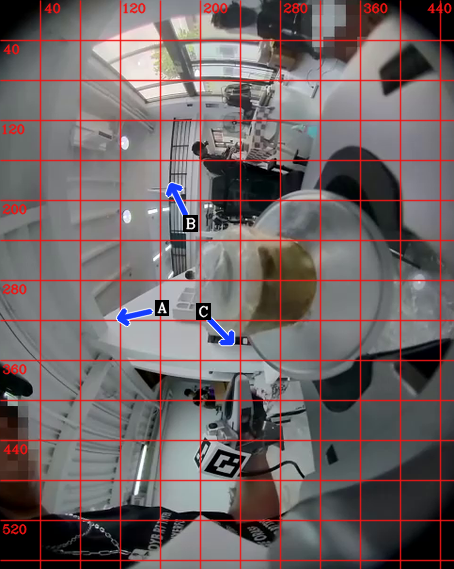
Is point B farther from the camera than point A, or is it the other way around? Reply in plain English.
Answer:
Point B lies farther out.
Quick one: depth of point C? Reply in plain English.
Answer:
About 1.64 m.
